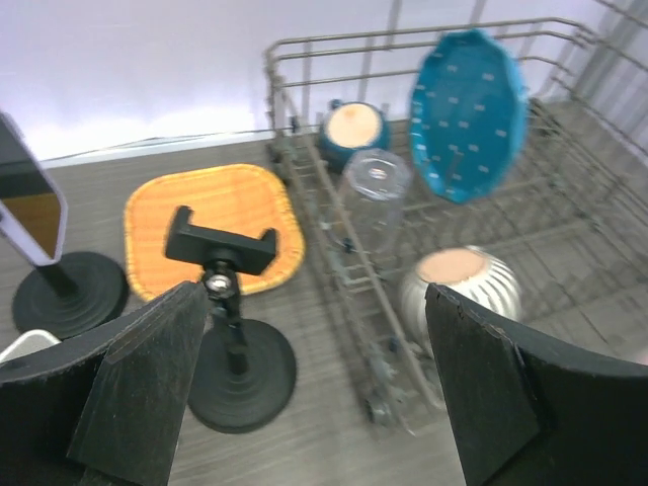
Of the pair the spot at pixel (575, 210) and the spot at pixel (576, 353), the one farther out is the spot at pixel (575, 210).
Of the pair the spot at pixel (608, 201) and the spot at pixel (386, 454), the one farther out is the spot at pixel (608, 201).
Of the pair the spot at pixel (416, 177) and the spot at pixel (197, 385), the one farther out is the spot at pixel (416, 177).
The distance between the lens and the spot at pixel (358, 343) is 426 mm.
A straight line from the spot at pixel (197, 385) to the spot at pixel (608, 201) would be 614 mm long.
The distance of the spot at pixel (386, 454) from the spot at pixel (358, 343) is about 109 mm.
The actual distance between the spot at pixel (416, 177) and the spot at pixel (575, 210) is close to 231 mm.
